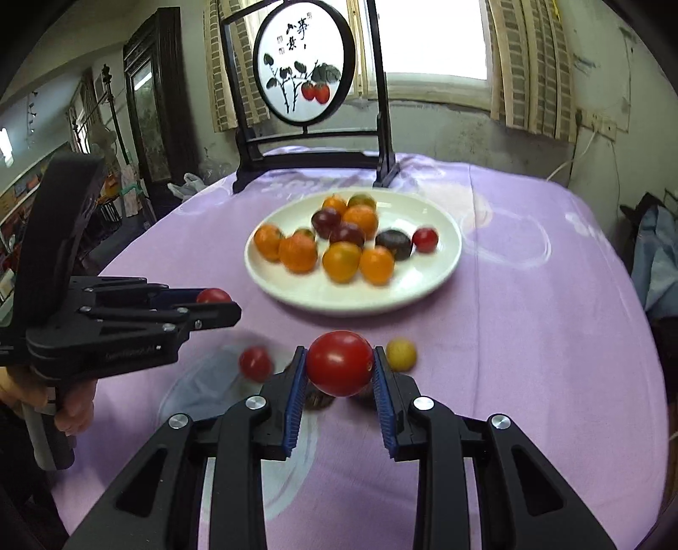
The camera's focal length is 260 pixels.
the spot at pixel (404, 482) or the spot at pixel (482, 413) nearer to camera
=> the spot at pixel (404, 482)
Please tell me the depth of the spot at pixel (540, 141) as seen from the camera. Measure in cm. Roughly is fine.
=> ~67 cm
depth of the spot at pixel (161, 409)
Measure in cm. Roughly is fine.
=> ~19 cm
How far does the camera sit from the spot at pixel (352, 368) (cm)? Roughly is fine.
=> ~10 cm
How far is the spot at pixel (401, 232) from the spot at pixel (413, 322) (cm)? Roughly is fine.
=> ~11 cm
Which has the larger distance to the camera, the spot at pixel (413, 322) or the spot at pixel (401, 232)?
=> the spot at pixel (401, 232)
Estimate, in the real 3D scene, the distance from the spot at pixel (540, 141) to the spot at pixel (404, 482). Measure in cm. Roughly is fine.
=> ~116 cm
